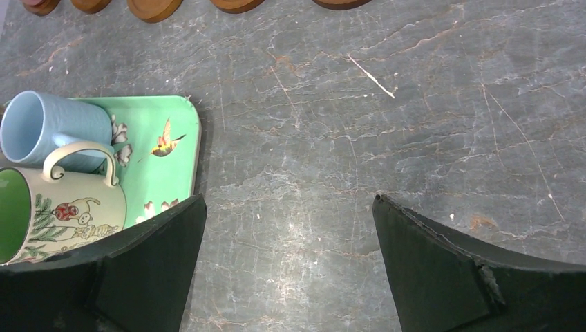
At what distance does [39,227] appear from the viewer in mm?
304

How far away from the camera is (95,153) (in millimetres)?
364

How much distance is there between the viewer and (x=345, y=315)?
28.4cm

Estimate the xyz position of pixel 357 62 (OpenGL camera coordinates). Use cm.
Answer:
(6.8, 10.8, -30.7)

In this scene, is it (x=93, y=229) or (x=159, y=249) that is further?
(x=93, y=229)

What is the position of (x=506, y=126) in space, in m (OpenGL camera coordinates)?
(0.183, 0.035, -0.252)

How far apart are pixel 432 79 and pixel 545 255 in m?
0.172

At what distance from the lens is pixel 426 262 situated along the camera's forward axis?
92 millimetres

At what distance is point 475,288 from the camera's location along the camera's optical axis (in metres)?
0.067

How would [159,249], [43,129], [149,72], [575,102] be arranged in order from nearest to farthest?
[159,249] < [575,102] < [43,129] < [149,72]

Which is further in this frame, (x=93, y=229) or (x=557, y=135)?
(x=93, y=229)

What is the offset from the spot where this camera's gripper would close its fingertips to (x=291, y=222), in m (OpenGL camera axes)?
(0.002, -0.041, -0.165)

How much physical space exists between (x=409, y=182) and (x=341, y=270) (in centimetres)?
10.7

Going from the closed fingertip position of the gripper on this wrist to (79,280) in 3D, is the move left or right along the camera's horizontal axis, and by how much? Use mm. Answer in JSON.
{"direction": "left", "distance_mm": 43}

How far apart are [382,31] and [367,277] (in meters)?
0.242

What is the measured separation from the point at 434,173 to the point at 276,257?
17.8 cm

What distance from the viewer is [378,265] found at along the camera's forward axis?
0.912ft

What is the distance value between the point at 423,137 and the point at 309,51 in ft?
0.499

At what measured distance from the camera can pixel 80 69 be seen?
47.9 cm

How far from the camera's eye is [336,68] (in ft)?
1.034

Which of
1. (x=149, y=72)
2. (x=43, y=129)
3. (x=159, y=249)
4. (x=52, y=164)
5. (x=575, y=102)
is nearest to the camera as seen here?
(x=159, y=249)

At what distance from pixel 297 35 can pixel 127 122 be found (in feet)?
0.871

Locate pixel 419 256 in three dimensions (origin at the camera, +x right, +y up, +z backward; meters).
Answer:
(0.042, -0.029, -0.096)

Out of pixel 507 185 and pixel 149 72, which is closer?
pixel 507 185

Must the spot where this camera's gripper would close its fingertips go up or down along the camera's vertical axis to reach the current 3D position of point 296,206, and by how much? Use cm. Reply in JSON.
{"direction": "down", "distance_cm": 2.5}

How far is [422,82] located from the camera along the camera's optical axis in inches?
11.08

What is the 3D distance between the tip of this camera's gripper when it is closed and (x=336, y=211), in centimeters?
15.8
